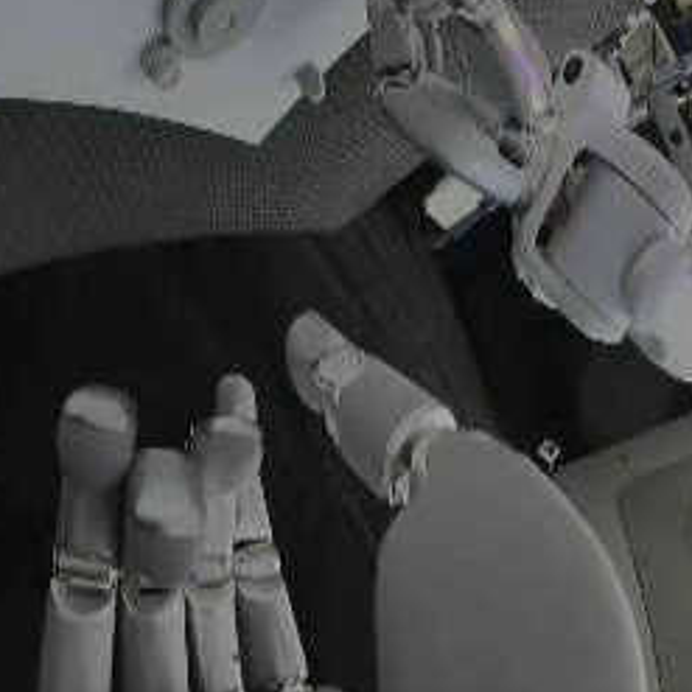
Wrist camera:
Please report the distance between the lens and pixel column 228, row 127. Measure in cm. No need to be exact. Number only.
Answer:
31
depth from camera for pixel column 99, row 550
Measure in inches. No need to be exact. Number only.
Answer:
3
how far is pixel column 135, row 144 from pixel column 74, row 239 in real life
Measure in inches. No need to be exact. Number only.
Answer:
4
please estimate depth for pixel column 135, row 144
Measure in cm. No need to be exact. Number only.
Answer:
25
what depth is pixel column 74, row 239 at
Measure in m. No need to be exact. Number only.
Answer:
0.27
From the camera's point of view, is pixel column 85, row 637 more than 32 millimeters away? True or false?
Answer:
True
